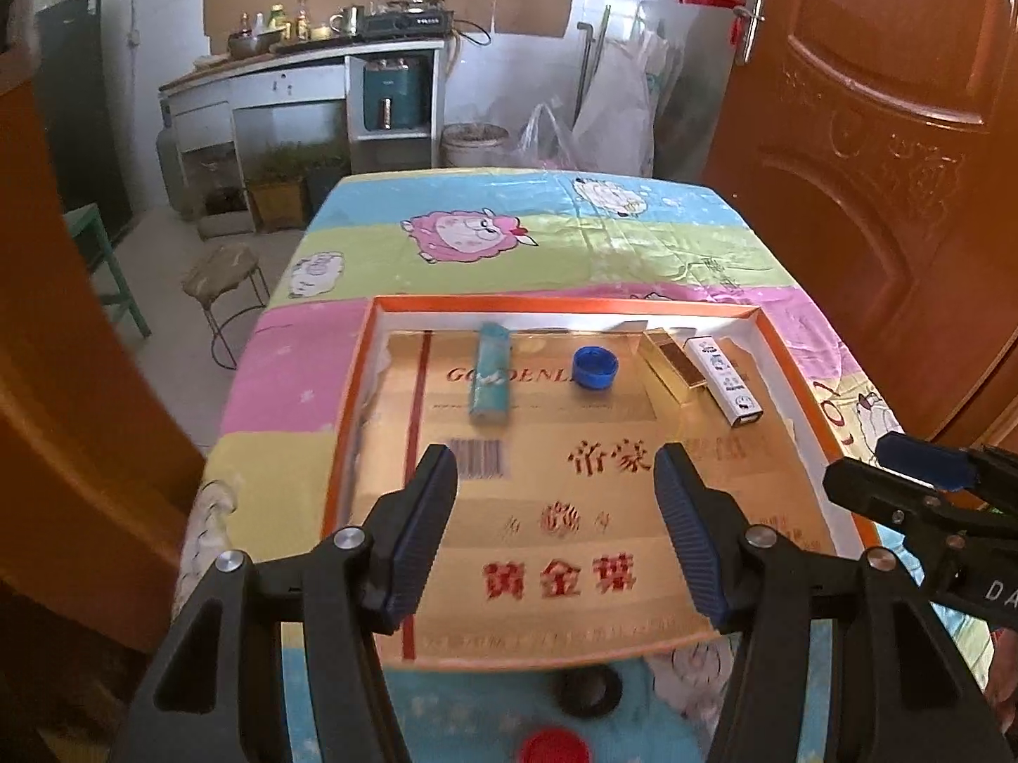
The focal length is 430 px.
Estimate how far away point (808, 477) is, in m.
0.248
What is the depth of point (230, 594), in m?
0.051
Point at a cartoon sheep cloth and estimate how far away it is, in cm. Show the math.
Pixel: (443, 235)
Endpoints: (414, 239), (527, 232)
Size in pixels = √((527 − 414)² + (239 − 232)²) = 113 px
Physical size ≈ 11.3 cm
Distance = focal length × physical size / size in pixels = 430 × 11.3 / 113 = 43.0 cm
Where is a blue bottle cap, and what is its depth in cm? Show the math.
Pixel: (595, 364)
Endpoints: (572, 365), (616, 370)
Size in pixels = √((616 − 572)² + (370 − 365)²) = 44 px
Physical size ≈ 3.0 cm
Distance = focal length × physical size / size in pixels = 430 × 3.0 / 44 = 29.3 cm
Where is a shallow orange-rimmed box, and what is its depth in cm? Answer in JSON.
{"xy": [556, 564], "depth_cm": 19.4}
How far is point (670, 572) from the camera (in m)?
0.198
